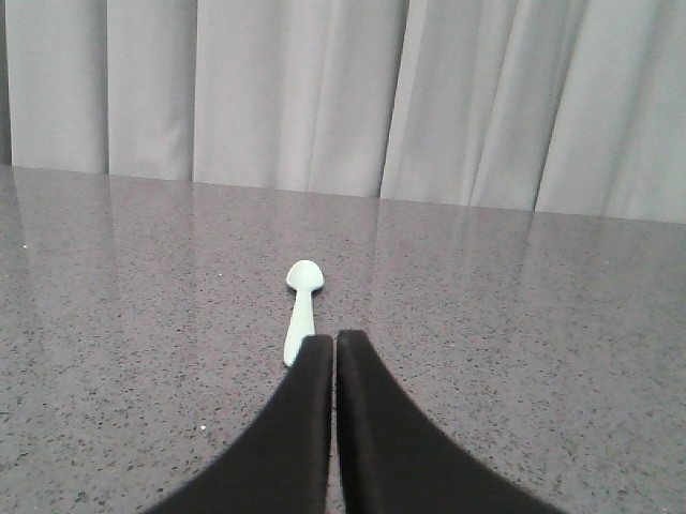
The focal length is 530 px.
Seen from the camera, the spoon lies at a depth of 456 millimetres.
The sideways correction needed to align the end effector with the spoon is 16 millimetres left.
